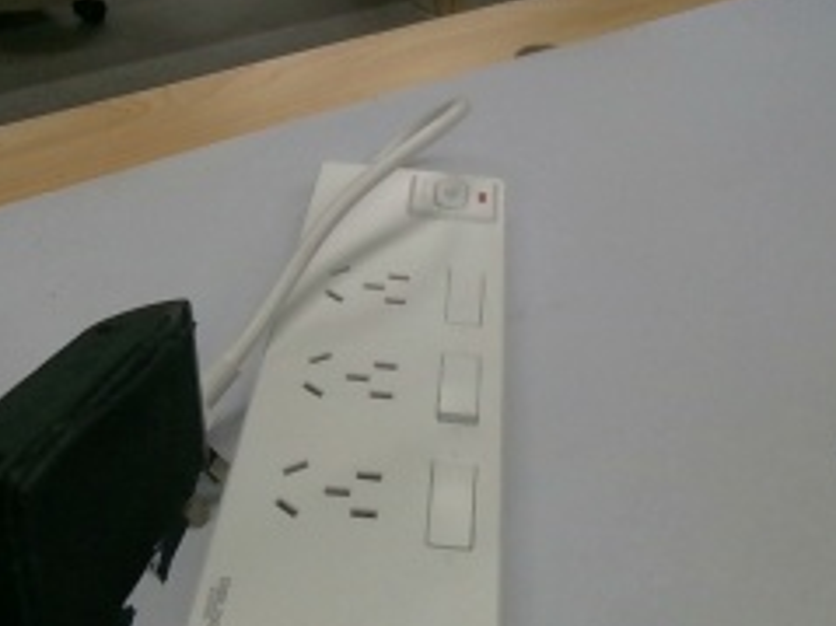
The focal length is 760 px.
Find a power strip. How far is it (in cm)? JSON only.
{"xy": [348, 596], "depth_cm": 21.2}
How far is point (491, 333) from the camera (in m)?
0.284
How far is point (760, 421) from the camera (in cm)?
29.6
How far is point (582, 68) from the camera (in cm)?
47.5
